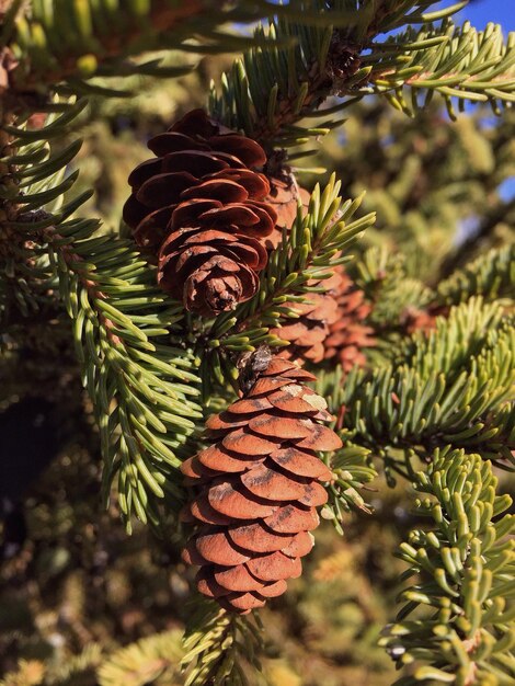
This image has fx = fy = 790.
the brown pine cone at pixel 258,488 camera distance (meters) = 0.145
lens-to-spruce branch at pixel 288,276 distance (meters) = 0.152
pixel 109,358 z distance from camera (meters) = 0.154
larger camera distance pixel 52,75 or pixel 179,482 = pixel 179,482
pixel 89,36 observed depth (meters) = 0.106
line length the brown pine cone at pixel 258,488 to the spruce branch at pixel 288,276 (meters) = 0.041
